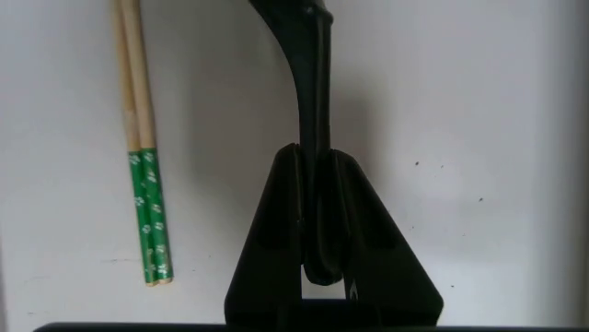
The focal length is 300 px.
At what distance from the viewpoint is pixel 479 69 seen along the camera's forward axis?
0.163 metres

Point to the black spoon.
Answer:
(308, 65)

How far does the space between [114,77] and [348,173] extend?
0.480 ft

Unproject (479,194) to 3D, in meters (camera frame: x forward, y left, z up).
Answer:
(0.173, -0.109, -0.017)

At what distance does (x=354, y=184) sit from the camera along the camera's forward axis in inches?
3.99

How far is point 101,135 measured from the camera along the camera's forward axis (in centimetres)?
17.3

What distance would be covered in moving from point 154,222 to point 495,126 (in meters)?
0.198

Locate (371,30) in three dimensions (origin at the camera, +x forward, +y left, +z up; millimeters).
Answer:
(161, -43, 71)

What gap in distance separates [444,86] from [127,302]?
0.220m

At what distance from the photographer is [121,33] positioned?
16.7cm

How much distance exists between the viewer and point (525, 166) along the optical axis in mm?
170

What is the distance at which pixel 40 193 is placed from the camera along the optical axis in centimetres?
17.2

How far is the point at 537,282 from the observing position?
0.569 ft

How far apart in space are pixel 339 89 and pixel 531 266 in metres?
0.150

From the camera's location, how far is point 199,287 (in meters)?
0.179
